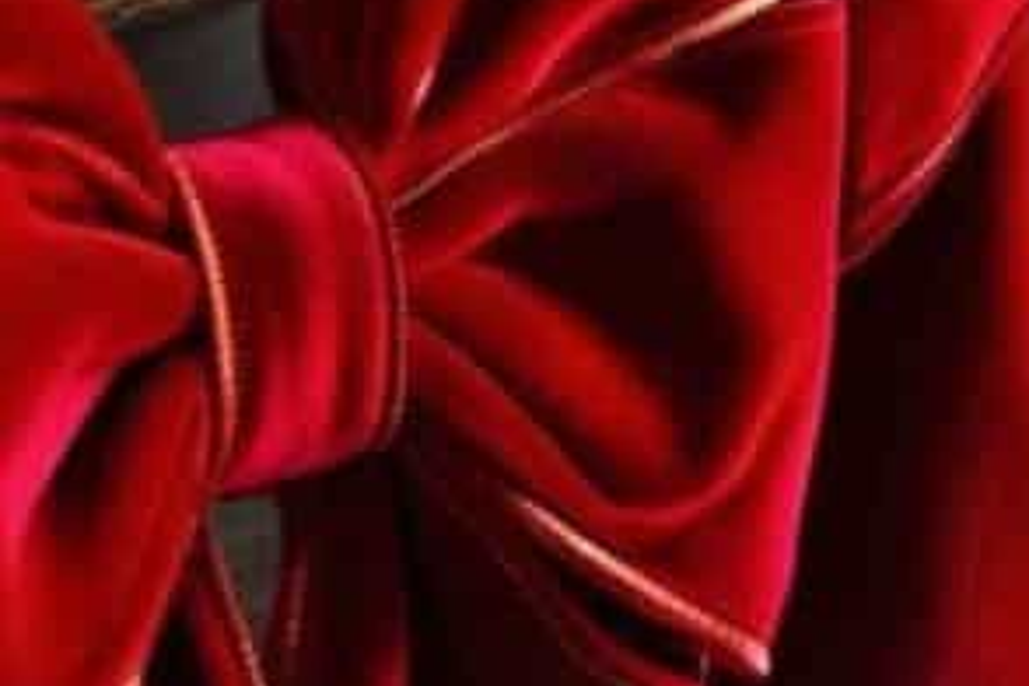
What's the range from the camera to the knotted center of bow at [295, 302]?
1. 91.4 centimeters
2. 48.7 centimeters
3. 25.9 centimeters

1.

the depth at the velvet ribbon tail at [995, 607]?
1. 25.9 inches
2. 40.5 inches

2.

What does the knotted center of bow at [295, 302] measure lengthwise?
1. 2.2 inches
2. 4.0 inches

1.

